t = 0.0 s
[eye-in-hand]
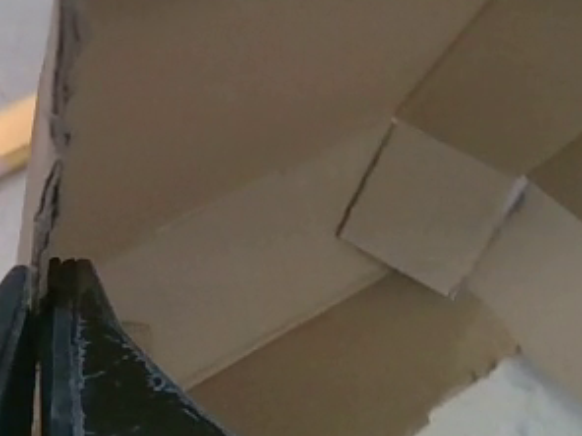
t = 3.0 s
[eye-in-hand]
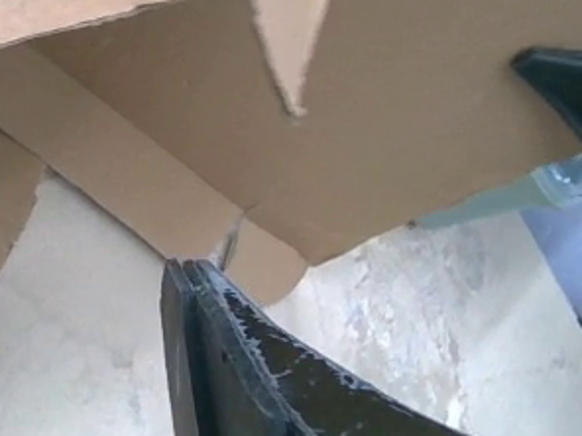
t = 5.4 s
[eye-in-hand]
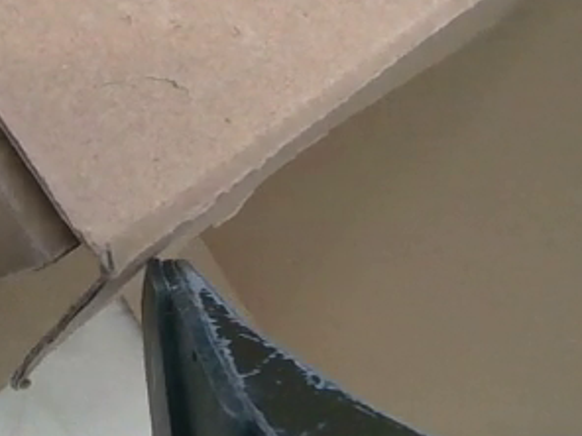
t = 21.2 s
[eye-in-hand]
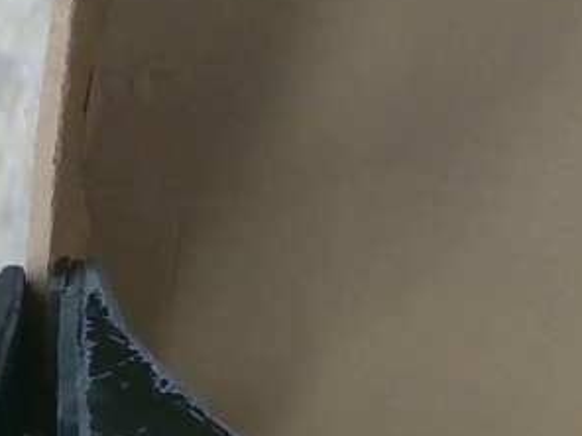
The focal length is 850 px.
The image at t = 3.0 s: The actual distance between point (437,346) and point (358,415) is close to 54.8 centimetres.
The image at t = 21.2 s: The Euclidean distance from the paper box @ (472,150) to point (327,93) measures 3.8 centimetres.
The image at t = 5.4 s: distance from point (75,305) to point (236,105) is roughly 4.1 centimetres
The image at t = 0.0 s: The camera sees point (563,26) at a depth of 30.2 centimetres.
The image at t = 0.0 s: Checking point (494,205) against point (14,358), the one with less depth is point (14,358).
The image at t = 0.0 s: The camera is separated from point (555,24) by 30.2 centimetres.
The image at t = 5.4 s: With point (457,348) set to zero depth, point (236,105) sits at -22.6 centimetres.
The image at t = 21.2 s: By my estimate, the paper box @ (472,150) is 21.7 centimetres from the camera.
